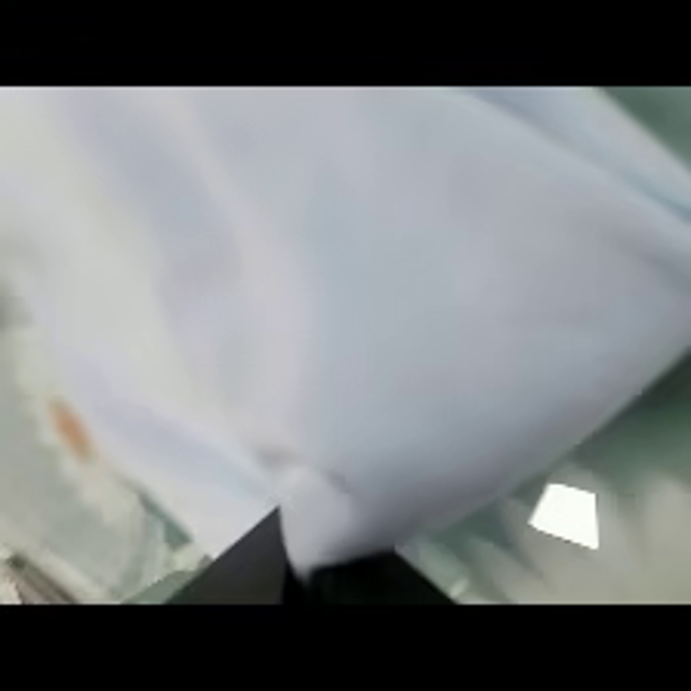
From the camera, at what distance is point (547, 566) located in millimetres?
179

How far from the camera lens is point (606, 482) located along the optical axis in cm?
15.7

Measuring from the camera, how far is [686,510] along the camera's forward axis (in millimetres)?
143

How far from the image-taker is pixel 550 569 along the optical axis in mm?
178

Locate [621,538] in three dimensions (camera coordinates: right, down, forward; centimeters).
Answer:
(7.2, 3.4, 15.8)

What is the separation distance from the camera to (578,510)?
165mm

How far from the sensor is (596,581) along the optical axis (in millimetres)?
168

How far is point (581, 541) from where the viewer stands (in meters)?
0.168

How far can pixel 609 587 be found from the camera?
165mm

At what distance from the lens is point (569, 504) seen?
16.7 cm
